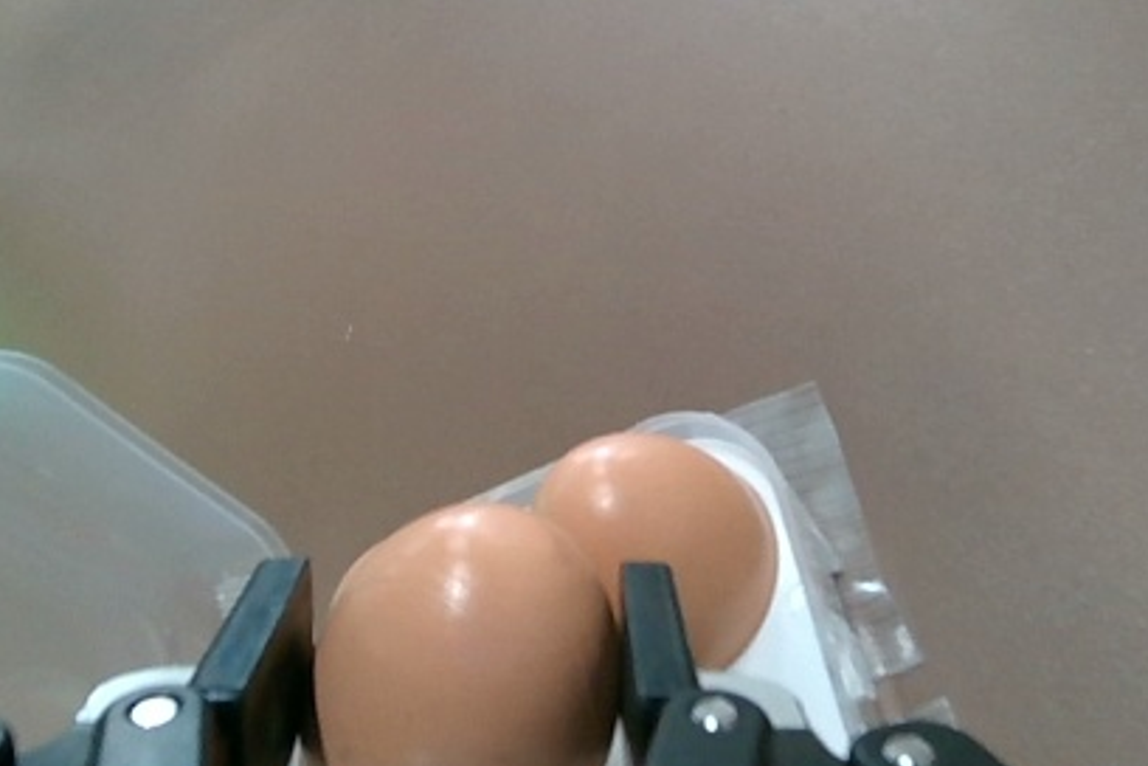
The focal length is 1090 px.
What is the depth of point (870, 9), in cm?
30.7
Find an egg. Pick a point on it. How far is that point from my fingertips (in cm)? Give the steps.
Where the fingertips would meet: at (470, 623), depth: about 16.4 cm
Egg: at (637, 497), depth: about 17.9 cm
Forward = object depth - fingertip depth = 17.9 - 16.4 = 1.5 cm
Right of the fingertips: about 2.7 cm
Down from the fingertips: about -1.5 cm
Straight-line distance = sqrt(forward^2 + right^2 + down^2) = sqrt(1.5^2 + 2.7^2 + (-1.5)^2) = 3.4 cm
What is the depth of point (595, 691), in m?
0.141
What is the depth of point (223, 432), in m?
0.346
